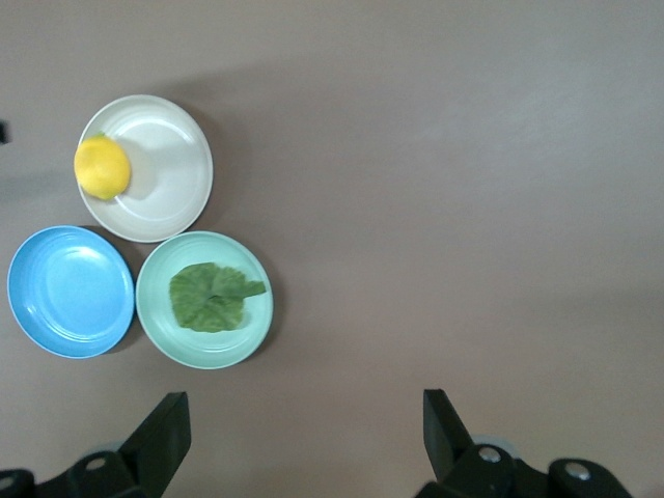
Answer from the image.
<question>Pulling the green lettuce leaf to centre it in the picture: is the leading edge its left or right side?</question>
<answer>right</answer>
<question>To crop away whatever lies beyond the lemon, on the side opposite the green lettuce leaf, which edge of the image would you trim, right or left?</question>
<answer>left</answer>
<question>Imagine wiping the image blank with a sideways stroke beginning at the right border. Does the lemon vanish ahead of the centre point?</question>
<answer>no</answer>
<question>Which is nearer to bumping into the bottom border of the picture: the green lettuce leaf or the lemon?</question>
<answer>the green lettuce leaf</answer>
